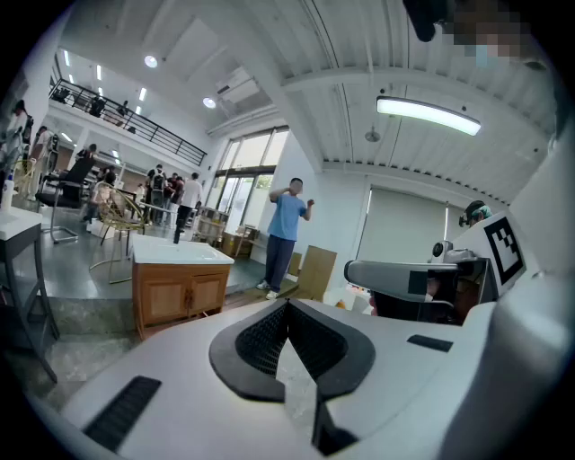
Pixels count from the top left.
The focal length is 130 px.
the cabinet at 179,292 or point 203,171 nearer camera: the cabinet at 179,292
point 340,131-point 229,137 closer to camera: point 340,131
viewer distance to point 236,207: 4.20 meters
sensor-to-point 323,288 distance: 2.38 meters
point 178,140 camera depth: 4.05 meters
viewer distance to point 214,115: 4.25 meters
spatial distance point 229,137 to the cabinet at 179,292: 6.68 meters
